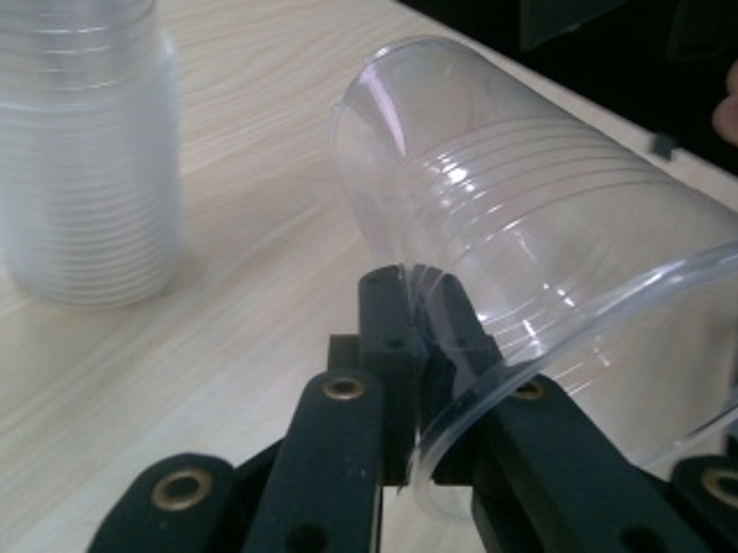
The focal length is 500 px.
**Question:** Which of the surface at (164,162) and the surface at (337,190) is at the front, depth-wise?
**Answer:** Looks like the surface at (164,162).

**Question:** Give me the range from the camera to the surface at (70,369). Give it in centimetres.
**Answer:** Around 18.2 cm.

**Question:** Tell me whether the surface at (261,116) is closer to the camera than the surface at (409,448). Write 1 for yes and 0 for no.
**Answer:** 0

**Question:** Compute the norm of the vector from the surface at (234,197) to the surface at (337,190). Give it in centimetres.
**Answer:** About 6.0 cm, straight-line.

